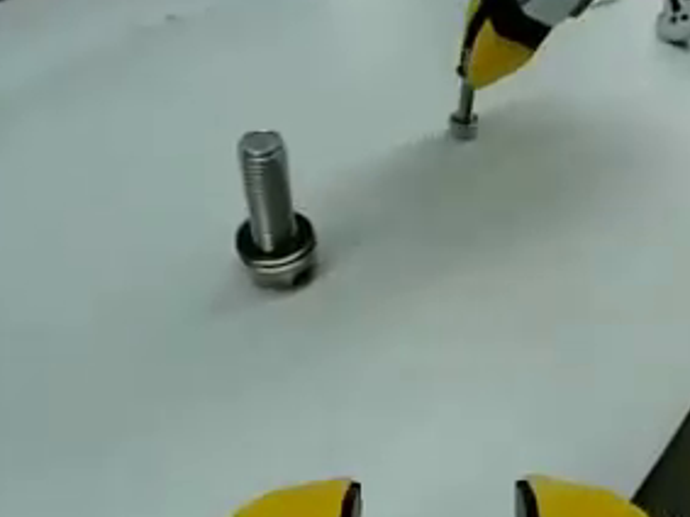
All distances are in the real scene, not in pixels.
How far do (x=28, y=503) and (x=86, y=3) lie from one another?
2.405ft

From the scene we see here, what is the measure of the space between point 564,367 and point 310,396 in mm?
103

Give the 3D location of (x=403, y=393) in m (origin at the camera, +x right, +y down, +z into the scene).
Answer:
(0.022, 0.052, 0.192)

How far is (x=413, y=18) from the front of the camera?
49.7cm

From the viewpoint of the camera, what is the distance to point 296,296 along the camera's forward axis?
229 mm

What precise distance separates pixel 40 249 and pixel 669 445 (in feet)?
1.07

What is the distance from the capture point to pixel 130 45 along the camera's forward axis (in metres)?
0.48

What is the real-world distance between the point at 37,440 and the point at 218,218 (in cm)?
14.6

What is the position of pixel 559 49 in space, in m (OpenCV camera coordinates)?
(0.203, -0.205, 0.441)

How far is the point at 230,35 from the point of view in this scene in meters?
0.47

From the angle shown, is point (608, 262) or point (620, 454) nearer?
point (620, 454)

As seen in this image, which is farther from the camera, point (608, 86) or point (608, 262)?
point (608, 86)

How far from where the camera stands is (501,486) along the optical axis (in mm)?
162

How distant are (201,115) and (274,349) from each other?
211mm

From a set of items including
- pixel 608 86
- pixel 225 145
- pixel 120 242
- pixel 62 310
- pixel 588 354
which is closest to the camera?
pixel 588 354

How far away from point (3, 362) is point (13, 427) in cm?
3.9

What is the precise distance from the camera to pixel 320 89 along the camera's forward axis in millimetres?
373

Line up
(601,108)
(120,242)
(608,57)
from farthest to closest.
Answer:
1. (608,57)
2. (601,108)
3. (120,242)

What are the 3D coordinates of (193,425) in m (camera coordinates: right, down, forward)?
(-0.059, 0.063, 0.185)

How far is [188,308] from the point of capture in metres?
0.23

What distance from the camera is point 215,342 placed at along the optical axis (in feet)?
0.70

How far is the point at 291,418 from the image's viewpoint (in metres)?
0.19

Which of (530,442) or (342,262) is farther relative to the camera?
(342,262)
